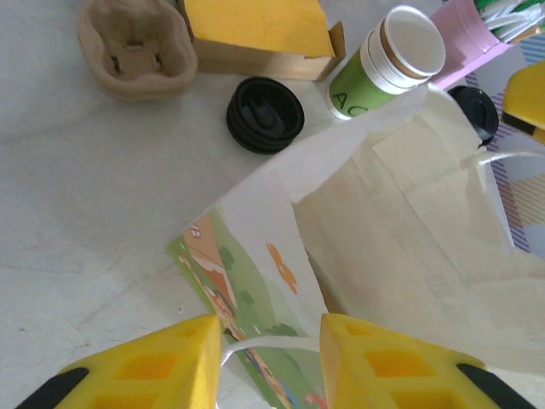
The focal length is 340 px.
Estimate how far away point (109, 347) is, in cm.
31.4
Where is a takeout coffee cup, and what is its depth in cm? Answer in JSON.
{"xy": [387, 64], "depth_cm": 37.0}
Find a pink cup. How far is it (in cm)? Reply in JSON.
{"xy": [468, 38], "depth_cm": 43.5}
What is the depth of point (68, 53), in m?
0.358
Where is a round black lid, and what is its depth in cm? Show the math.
Position in the image: (265, 113)
Opposite edges: (231, 99), (298, 133)
Span in pixels = √((298 − 231)² + (133 − 99)²) = 75 px
Real span ≈ 8.7 cm
Depth = focal length × real span / span in pixels = 340 × 8.7 / 75 = 39.4 cm
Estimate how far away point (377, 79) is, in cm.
39.3
